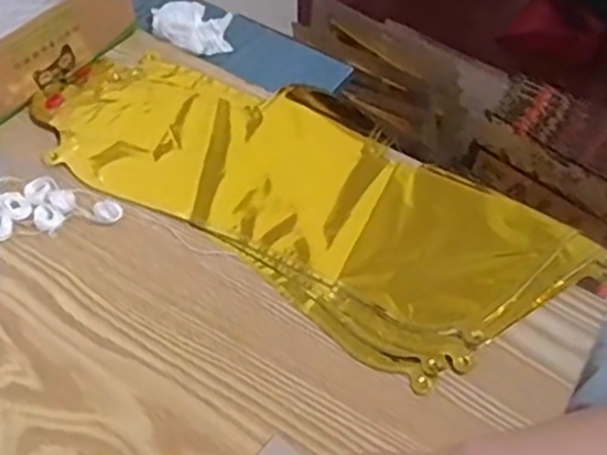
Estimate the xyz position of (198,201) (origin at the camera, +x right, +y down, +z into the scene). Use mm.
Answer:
(-77, -20, 526)

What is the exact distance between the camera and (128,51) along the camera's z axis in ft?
2.086

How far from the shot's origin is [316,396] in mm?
447

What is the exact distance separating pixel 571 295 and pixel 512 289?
0.042 meters

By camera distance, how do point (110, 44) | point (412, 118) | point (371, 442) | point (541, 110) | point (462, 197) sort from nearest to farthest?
point (371, 442), point (462, 197), point (110, 44), point (412, 118), point (541, 110)

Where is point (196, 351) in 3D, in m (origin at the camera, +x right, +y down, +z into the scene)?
(-0.069, 0.081, 0.464)

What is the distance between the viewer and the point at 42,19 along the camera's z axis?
0.569 m

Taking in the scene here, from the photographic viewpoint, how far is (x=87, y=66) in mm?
614

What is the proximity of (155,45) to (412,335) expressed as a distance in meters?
0.354

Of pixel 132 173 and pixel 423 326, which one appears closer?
pixel 423 326

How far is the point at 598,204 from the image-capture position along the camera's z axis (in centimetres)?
78.3

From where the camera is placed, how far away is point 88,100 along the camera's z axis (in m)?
0.585

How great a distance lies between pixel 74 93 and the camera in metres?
0.590

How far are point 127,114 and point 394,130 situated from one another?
0.310m

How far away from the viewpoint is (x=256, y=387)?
0.449 metres

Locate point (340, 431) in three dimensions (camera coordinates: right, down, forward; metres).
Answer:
(0.023, 0.124, 0.433)

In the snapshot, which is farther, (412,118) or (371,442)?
(412,118)

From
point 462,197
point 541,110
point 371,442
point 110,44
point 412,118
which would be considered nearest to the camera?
point 371,442

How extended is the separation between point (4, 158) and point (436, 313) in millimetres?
347

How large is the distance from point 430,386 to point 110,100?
0.343 m

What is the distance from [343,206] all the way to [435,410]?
0.531 feet

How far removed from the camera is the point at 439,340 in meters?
0.465

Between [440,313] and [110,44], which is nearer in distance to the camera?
[440,313]
